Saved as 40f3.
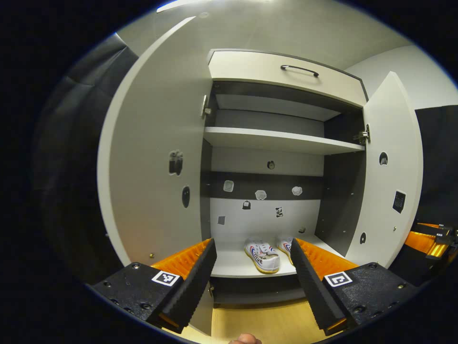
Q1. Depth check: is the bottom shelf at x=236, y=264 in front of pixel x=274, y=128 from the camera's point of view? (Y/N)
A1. Y

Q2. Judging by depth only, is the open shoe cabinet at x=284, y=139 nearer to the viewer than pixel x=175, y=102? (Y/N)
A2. N

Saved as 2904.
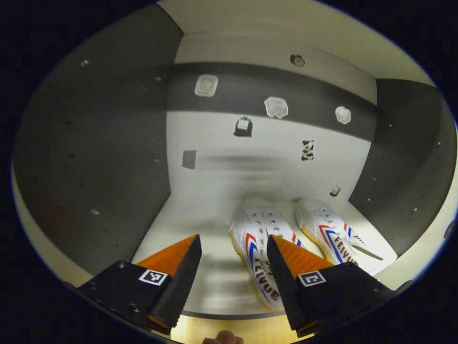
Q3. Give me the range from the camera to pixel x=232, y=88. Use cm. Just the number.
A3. 25.6

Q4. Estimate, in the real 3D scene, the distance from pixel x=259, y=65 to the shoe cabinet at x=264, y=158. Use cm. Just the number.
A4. 22.7

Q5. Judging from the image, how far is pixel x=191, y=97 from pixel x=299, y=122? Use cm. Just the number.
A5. 22.6

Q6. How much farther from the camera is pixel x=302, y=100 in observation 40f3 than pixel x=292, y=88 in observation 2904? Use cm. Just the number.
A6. 16.1

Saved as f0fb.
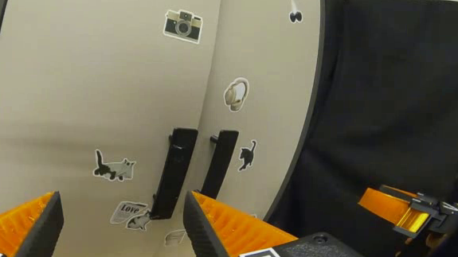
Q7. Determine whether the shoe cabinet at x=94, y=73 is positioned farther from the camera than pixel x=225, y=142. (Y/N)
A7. N

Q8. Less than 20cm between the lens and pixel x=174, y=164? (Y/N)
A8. N

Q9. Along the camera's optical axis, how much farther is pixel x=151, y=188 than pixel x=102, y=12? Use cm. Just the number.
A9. 12.8

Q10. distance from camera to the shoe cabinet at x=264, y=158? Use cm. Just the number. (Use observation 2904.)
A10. 31.9

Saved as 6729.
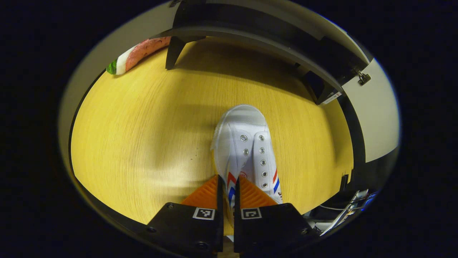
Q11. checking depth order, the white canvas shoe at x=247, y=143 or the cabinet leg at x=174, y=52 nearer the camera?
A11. white canvas shoe

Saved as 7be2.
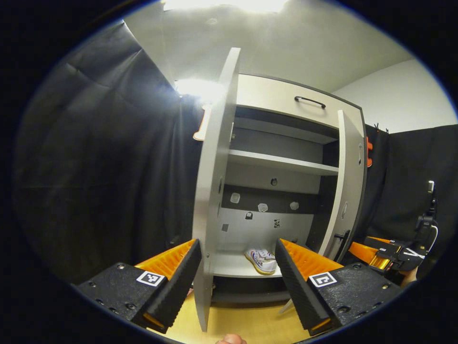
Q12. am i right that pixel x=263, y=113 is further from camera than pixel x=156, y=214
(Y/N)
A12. N

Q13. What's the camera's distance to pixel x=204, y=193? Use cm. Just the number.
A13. 14.7

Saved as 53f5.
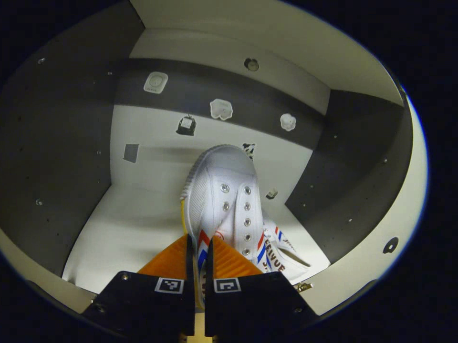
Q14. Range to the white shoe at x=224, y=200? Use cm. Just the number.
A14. 15.9

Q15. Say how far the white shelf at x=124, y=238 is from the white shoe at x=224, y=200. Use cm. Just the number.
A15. 18.4

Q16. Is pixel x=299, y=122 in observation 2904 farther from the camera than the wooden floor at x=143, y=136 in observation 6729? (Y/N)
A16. Y

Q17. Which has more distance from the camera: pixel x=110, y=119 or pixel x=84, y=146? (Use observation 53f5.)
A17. pixel x=110, y=119

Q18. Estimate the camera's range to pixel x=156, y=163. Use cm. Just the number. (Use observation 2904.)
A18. 26.6

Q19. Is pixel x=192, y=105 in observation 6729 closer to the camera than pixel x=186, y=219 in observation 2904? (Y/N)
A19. Y

